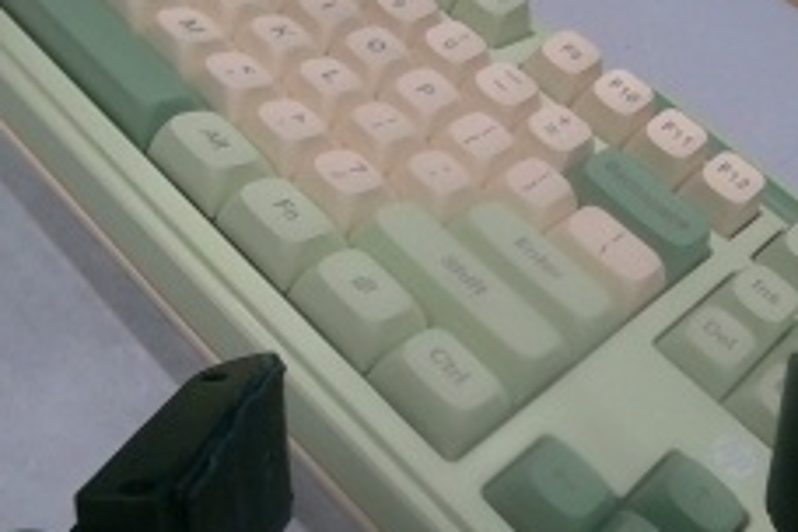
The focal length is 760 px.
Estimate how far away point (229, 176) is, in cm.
15.4
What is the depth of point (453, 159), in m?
0.183
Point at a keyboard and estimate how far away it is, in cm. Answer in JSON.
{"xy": [414, 201], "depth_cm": 16.9}
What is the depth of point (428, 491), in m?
0.133
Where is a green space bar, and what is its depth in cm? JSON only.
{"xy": [134, 85], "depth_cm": 16.1}
